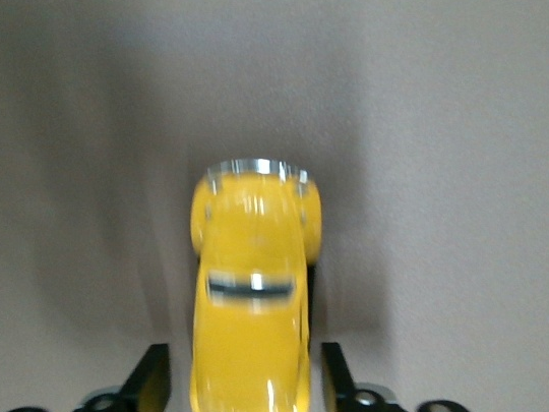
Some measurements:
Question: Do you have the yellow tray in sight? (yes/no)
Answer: No.

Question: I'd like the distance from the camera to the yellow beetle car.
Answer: ~129 millimeters.

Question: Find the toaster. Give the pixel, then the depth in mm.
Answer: No toaster visible.

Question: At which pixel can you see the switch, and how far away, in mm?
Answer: Not found.

